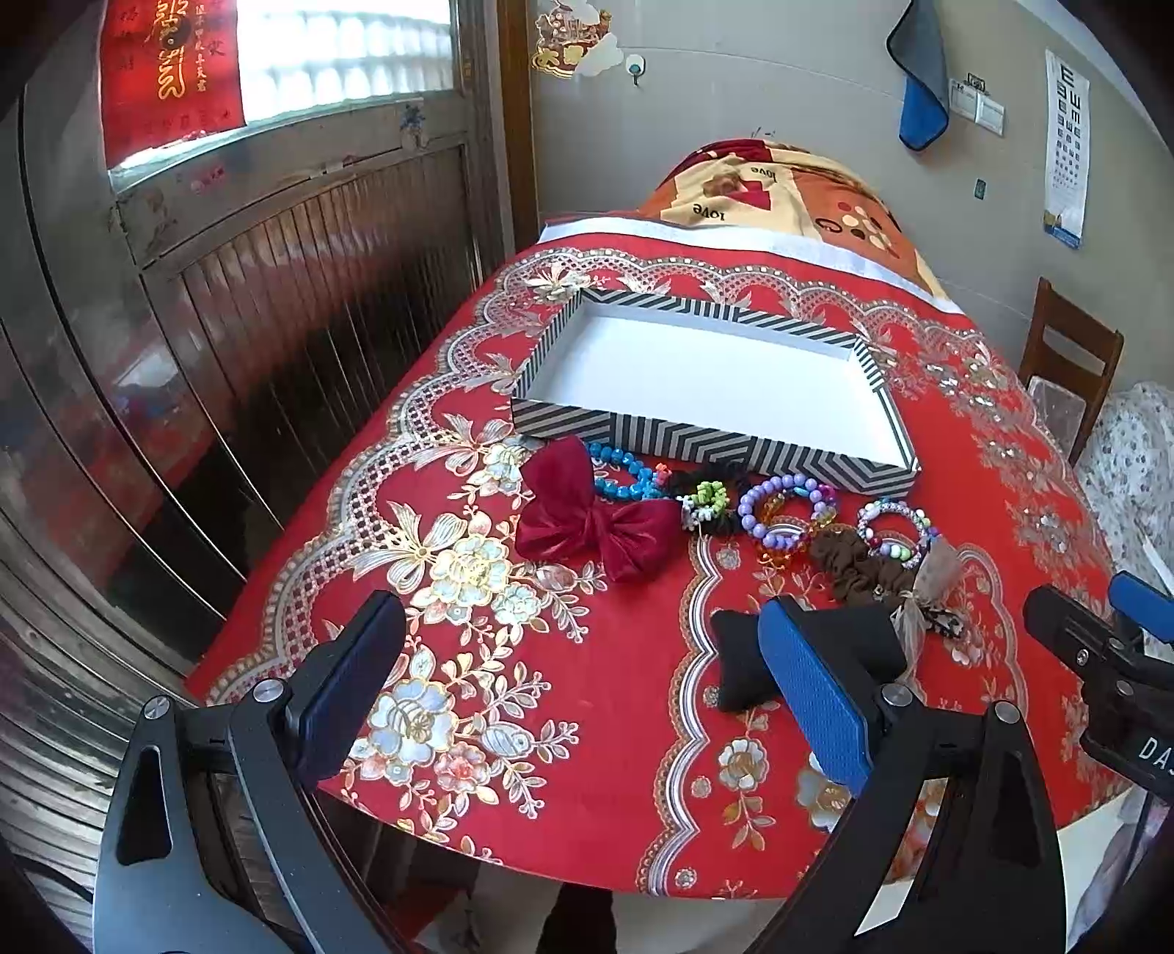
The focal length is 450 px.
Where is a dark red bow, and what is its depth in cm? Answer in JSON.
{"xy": [593, 524], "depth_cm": 27.6}
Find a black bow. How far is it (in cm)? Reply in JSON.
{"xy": [742, 667], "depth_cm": 20.8}
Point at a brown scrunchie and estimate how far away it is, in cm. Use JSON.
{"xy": [860, 569], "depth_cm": 25.0}
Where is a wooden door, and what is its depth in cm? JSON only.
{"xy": [257, 310], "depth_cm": 33.5}
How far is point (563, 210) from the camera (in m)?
0.891
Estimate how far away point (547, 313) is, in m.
0.518
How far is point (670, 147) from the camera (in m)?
0.734
